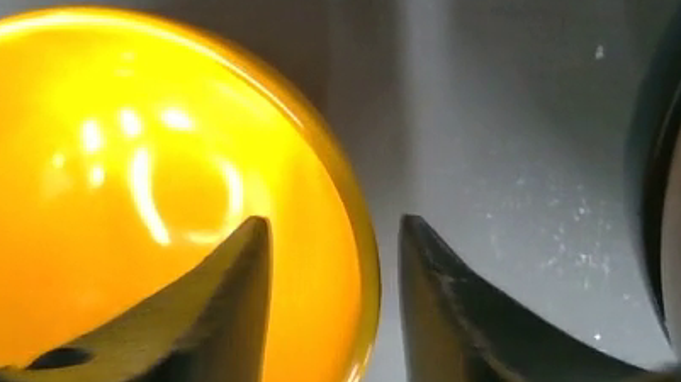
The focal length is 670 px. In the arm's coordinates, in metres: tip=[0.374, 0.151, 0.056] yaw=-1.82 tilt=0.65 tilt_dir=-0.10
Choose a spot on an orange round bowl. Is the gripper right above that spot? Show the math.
Orange round bowl: at (70, 155)
Where the gripper would land: (352, 180)
Offset right in the image ≈ -0.070 m
Offset up in the image ≈ 0.010 m
Image right, in the arm's axes = (cos(yaw), sin(yaw)) = (cos(-1.82), sin(-1.82)) = (-0.247, -0.969)
Image up, in the arm's axes = (-sin(yaw), cos(yaw)) = (0.969, -0.247)
Move = offset right × image right + offset up × image up = -0.070 × (-0.247, -0.969) + 0.010 × (0.969, -0.247) = (0.027, 0.065) m
New position = tip + move = (0.374, 0.151) + (0.027, 0.065) = (0.401, 0.216) m
Distance to move = √(0.027² + 0.065²) = 0.070 m
Lined up (within 0.02 m)? 0.070 ≥ 0.02, so no
